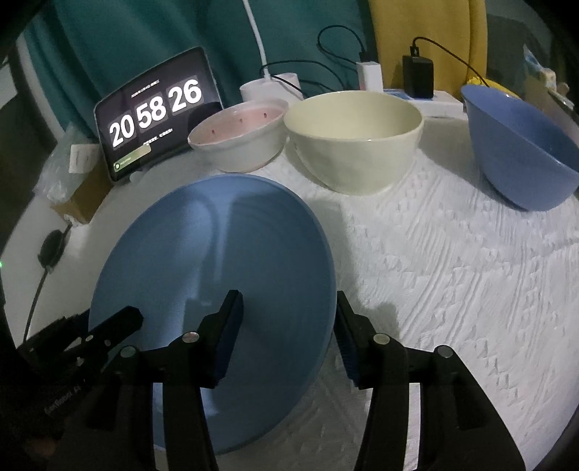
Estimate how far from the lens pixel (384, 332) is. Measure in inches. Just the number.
5
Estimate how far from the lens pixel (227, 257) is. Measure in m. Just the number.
0.16
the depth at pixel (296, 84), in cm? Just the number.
28
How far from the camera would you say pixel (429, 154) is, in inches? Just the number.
8
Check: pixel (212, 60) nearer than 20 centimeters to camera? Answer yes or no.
no
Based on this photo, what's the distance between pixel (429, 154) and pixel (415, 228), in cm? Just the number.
11
